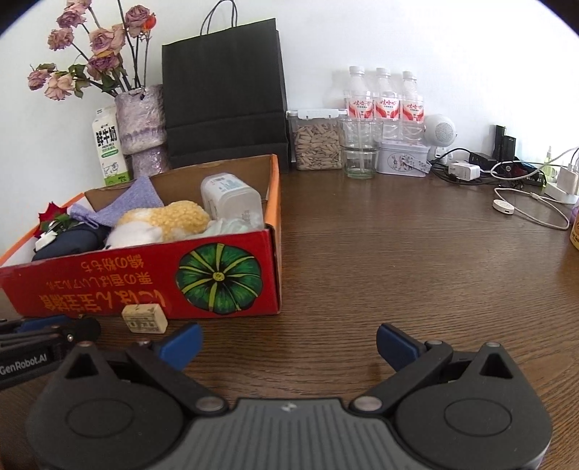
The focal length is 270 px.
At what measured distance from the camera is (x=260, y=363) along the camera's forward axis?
0.536ft

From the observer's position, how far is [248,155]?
0.510m

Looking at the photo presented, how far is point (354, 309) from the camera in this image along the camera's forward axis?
0.647 ft

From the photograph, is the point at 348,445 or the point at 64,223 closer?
the point at 348,445

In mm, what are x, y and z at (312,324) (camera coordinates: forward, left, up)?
(188, -16, -45)

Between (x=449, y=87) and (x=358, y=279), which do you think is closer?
(x=358, y=279)

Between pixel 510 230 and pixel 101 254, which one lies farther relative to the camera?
pixel 510 230

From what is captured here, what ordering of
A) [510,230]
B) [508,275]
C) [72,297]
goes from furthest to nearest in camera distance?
[510,230], [508,275], [72,297]

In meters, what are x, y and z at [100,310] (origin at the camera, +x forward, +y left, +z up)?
(0.187, 0.164, -0.043)

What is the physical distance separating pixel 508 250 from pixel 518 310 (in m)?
0.113

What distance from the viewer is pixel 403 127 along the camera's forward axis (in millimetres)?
507

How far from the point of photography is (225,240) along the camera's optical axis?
0.514 ft

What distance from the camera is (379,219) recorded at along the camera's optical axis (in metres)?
0.323

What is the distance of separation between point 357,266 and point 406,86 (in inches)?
19.68

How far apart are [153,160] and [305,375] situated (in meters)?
0.582

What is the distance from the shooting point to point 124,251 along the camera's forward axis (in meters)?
0.155

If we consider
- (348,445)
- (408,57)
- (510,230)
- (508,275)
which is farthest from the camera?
(408,57)

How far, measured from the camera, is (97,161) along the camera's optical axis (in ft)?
2.039

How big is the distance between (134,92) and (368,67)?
0.521 meters

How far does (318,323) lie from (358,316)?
0.030m

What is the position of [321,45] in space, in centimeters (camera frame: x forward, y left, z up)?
(45.8, -7.0, 48.7)

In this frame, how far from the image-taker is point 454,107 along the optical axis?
0.499m

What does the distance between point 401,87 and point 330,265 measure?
506mm
